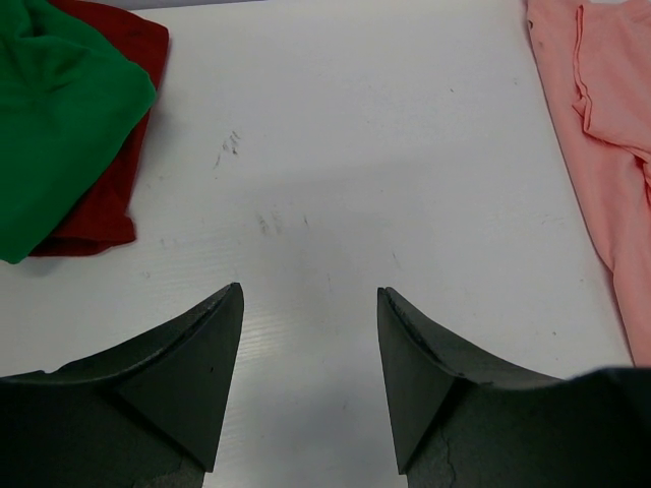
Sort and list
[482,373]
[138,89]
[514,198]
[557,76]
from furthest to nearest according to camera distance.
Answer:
[557,76] → [514,198] → [138,89] → [482,373]

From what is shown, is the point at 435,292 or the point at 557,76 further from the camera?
the point at 557,76

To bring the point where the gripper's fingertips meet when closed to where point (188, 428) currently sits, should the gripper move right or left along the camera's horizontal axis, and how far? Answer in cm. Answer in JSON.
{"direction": "left", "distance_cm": 2.6}

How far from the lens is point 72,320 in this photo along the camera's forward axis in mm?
310

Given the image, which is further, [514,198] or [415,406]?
[514,198]

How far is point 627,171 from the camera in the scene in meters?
0.412

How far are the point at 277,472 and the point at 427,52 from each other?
439 millimetres

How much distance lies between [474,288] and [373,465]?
0.175 m

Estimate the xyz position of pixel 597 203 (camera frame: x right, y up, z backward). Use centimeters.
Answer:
(27.9, 4.4, -40.2)

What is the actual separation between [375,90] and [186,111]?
19.2 cm

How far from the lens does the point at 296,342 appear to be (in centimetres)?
32.9

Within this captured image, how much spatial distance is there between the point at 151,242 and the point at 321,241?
147mm

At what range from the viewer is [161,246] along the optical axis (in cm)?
33.7

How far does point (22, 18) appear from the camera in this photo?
294 mm

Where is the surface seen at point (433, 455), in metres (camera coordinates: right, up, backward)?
(0.021, -0.040, -0.075)

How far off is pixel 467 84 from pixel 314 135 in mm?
186

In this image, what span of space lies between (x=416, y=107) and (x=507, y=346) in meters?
0.252

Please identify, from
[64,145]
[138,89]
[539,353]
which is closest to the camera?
[64,145]

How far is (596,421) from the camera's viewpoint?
35 millimetres

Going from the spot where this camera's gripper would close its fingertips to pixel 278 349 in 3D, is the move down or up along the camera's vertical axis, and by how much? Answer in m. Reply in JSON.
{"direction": "down", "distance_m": 0.066}

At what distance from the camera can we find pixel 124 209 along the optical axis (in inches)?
13.17

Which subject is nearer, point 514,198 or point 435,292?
point 435,292

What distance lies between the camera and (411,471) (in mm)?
93

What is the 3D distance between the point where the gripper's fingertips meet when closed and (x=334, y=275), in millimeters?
201

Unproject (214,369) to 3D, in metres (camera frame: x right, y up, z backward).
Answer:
(-0.031, -0.035, -0.112)

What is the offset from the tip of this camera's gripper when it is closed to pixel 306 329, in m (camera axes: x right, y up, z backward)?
(-0.009, -0.052, -0.184)

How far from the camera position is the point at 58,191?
0.917 ft
